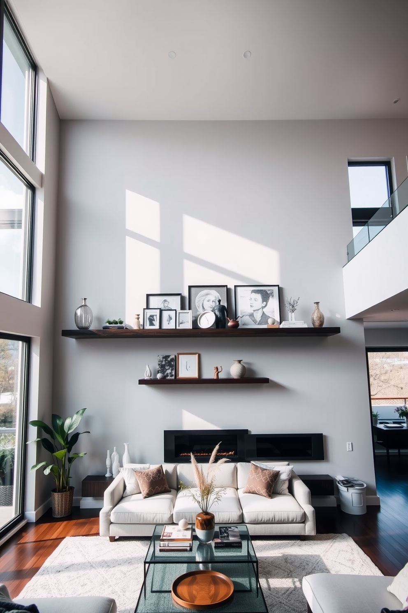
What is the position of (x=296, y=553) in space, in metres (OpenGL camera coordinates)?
(0.85, -2.27, -3.74)

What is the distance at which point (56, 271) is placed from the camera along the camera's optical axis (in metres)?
5.50

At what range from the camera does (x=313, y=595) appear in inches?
96.5

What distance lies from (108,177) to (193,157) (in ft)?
3.98

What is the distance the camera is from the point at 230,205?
564 cm

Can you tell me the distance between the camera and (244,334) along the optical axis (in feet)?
16.6

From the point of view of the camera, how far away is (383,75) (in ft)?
16.5

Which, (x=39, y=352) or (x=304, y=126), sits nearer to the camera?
(x=39, y=352)

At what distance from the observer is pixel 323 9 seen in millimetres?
4203

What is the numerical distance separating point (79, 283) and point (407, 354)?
20.9 ft

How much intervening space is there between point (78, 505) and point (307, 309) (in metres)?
3.86

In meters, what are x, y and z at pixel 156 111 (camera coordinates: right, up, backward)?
(-0.66, 2.68, -5.61)

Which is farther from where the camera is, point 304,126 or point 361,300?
point 304,126

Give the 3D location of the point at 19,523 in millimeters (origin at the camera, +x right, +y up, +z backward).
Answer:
(-2024, -2370, -4449)

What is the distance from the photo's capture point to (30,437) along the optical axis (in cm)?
473

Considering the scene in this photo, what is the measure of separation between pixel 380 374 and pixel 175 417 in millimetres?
4707

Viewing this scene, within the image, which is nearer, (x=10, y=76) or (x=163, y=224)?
(x=10, y=76)

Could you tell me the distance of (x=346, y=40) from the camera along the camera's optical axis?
4.58 m

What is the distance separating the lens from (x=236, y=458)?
5.16m

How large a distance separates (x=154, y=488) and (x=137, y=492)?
0.23m

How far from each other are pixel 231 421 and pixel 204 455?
1.78 feet
